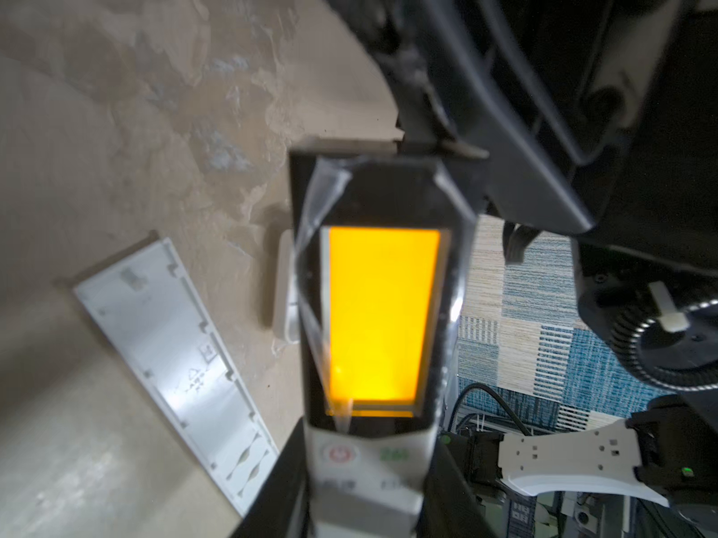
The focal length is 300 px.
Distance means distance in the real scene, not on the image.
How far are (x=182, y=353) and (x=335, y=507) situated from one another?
0.08 metres

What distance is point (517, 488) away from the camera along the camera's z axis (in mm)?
410

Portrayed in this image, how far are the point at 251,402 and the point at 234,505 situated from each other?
0.147ft

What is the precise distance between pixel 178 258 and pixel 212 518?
0.360 ft

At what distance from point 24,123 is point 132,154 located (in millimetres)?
24

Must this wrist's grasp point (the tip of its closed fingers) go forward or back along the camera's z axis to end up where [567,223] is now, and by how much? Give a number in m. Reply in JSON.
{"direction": "back", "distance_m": 0.029}

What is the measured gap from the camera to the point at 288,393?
0.580 feet

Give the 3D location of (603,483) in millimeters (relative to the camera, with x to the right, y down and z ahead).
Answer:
(269, 220, 335)

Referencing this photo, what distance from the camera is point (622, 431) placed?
1.096 ft

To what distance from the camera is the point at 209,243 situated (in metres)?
0.12

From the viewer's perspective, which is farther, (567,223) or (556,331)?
(556,331)

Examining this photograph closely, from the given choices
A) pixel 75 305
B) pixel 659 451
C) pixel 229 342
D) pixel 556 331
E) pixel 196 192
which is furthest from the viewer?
pixel 556 331

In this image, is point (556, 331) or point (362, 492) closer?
point (362, 492)

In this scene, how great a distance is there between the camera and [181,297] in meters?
0.11

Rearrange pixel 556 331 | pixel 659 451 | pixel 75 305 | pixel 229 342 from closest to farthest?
pixel 75 305
pixel 229 342
pixel 659 451
pixel 556 331

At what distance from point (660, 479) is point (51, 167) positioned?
0.47 metres

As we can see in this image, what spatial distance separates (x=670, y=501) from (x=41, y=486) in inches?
17.55

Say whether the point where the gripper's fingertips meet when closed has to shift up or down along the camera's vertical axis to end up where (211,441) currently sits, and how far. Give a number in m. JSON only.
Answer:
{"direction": "down", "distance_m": 0.020}

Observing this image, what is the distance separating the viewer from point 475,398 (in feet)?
2.78

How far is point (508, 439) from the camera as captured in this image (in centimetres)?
45.5

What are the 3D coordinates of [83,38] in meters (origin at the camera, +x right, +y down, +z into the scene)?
(-0.076, -0.060, 0.082)

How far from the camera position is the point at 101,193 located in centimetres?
8.9

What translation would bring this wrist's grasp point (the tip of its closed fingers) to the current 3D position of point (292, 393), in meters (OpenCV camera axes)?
(-0.039, 0.020, 0.084)

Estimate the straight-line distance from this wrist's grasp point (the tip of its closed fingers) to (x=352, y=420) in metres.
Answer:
0.04

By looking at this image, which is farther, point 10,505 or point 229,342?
point 229,342

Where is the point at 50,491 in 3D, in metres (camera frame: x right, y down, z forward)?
(-0.086, 0.058, 0.087)

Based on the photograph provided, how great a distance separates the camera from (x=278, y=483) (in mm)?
63
